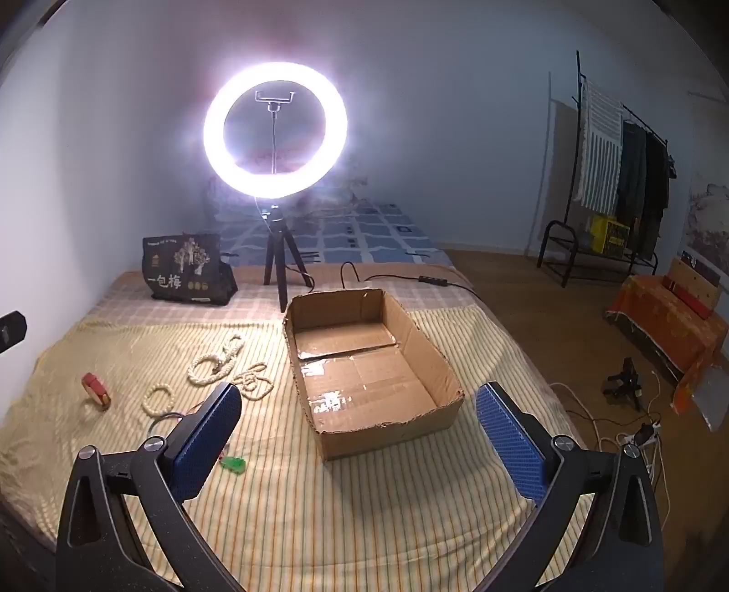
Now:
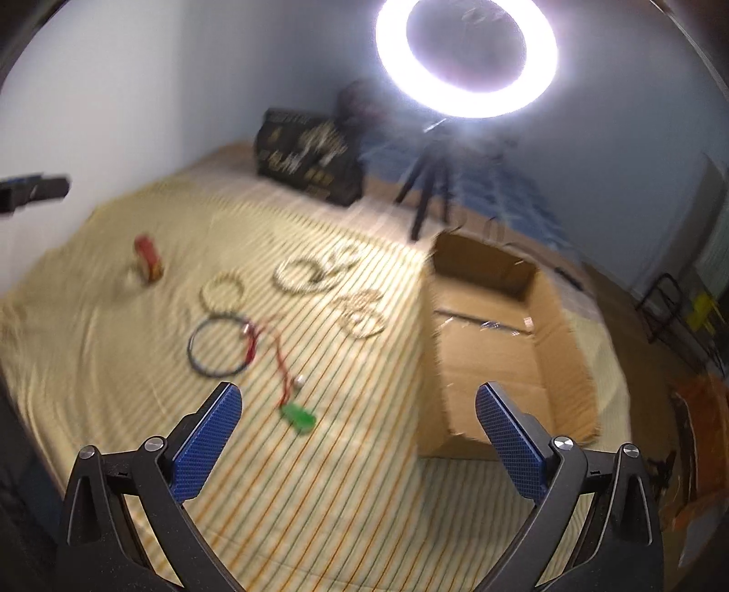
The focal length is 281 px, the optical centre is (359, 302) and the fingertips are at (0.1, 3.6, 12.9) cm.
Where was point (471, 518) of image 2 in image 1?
[386, 492]
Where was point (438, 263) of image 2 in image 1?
[298, 323]
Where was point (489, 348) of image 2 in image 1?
[359, 370]
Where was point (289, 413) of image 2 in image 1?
[227, 464]
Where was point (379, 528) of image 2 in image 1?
[315, 519]
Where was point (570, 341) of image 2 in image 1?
[422, 336]
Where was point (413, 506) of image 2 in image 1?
[333, 497]
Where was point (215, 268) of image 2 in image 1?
[146, 384]
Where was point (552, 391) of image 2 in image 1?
[424, 379]
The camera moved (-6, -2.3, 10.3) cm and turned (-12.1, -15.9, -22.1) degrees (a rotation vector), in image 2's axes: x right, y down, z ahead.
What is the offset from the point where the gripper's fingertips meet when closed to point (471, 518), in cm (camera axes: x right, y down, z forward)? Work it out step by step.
Match in image 1: (386, 492)
Lens distortion: too large to triangulate
Depth by eye ≈ 16.3 cm
Right of the camera ≈ 9.1 cm
Down from the camera ≈ 17.4 cm
From the fingertips = (right, down, depth) - fingertips = (9.1, 17.4, 16.3) - (0.1, 3.6, 12.9) = (9.0, 13.8, 3.4) cm
Between the fingers? no
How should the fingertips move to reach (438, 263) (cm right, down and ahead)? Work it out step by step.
Match in image 1: (298, 323)
Lens distortion: too large to triangulate
Depth by eye ≈ 35.9 cm
Right of the camera ≈ 10.6 cm
Down from the camera ≈ -5.2 cm
From the fingertips = (right, down, depth) - fingertips = (10.6, -5.2, 35.9) - (0.1, 3.6, 12.9) = (10.5, -8.8, 23.0) cm
Between the fingers? no
